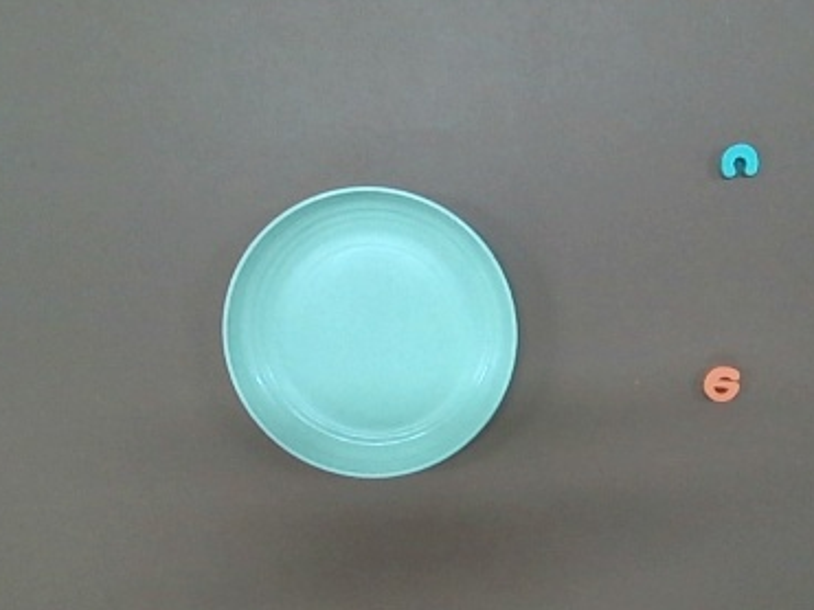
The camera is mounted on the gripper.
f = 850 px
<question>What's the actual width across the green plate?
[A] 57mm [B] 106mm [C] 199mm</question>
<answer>C</answer>
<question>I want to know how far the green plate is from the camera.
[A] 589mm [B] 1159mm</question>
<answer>A</answer>
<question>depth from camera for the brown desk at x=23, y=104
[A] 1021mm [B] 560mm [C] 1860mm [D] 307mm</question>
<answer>B</answer>
